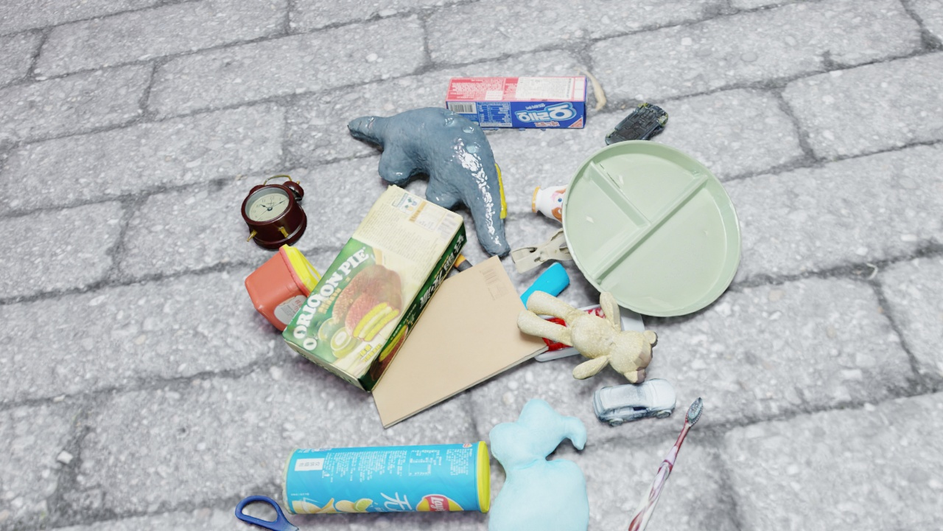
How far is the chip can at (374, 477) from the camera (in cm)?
71.5
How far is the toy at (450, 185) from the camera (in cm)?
95.6
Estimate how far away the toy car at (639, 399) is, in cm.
74.6
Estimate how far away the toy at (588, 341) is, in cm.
76.2
